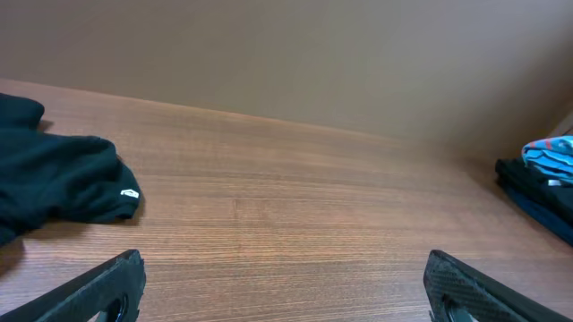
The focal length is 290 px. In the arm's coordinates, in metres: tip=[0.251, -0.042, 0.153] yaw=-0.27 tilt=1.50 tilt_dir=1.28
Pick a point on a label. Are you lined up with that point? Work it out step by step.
Label: at (130, 193)
Where the gripper would land if it went straight down: below the picture
Gap right in the picture ≈ -0.135 m
Gap up in the picture ≈ 0.187 m
Picture right, in the arm's axes = (cos(yaw), sin(yaw)) = (cos(-0.27), sin(-0.27)) = (0.964, -0.267)
Picture up, in the arm's axes = (-sin(yaw), cos(yaw)) = (0.267, 0.964)
Move = gap right × picture right + gap up × picture up = -0.135 × (0.964, -0.267) + 0.187 × (0.267, 0.964) = (-0.080, 0.216) m
Goal = tip + move = (0.251, -0.042) + (-0.080, 0.216) = (0.171, 0.174) m
Length of the move = √((-0.080)² + 0.216²) = 0.230 m
Lined up (within 0.02 m)? 0.230 ≥ 0.02, so no
